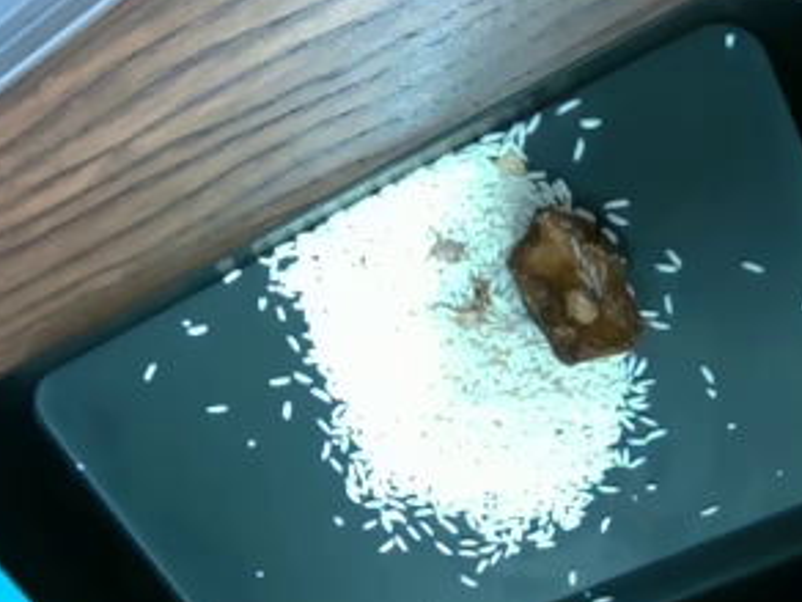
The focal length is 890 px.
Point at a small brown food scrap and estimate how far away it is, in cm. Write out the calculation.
Position in the image: (567, 265)
Endpoints: (541, 209), (606, 355)
Span in the image = sqrt((606 - 541)^2 + (355 - 209)^2) = 160 px
True span ≈ 4.3 cm
Distance = focal length * true span / span in the image = 890 * 4.3 / 160 = 23.9 cm
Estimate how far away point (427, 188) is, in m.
0.251
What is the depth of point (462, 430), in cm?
28.1
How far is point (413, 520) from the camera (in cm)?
29.7
